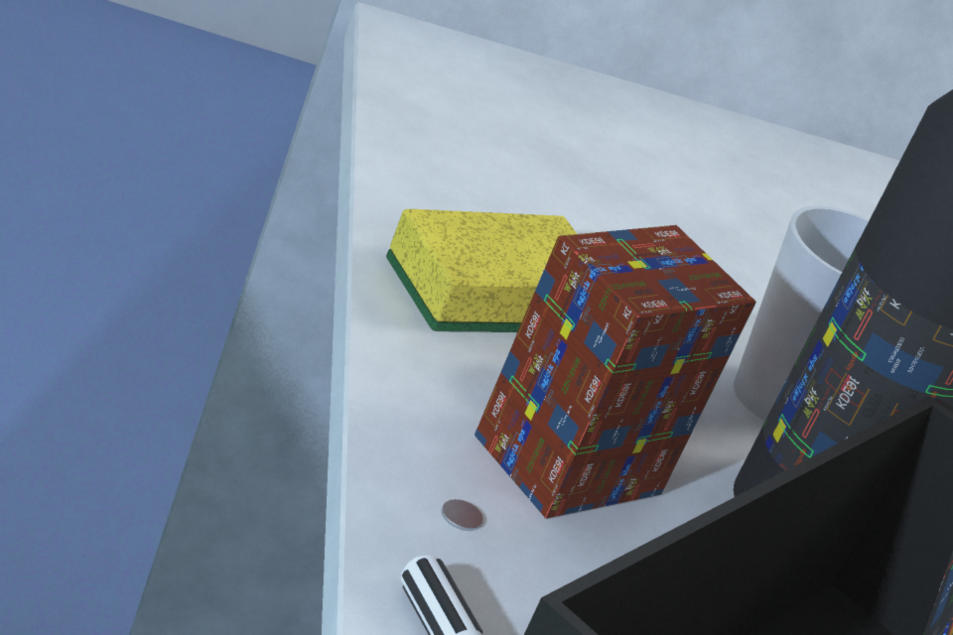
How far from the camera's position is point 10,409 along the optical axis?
95.20 inches

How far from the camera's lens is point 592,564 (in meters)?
0.986

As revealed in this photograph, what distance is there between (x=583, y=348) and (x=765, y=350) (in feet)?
0.633

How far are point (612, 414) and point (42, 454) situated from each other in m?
1.509

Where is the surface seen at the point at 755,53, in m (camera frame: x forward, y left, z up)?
(1.447, -0.197, 0.187)

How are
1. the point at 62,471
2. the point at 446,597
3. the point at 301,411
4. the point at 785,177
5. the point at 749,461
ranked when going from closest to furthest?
the point at 446,597 → the point at 749,461 → the point at 785,177 → the point at 301,411 → the point at 62,471

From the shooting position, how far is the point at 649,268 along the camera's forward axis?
977 millimetres

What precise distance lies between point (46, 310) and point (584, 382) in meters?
1.737

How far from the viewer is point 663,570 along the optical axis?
0.825m

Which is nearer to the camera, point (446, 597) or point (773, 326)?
point (446, 597)

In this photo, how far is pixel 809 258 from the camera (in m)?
1.087

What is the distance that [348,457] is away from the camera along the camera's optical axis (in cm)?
99.0

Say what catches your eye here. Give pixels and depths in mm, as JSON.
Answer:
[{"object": "coin", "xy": [462, 515], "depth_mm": 980}, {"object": "sponge", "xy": [473, 265], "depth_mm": 1109}]

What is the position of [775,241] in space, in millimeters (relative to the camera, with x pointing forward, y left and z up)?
(1328, -194, 49)

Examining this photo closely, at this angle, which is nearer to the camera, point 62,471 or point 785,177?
point 785,177

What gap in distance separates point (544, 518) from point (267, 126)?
2237mm

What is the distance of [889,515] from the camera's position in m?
1.001

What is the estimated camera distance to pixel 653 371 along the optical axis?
0.973 meters
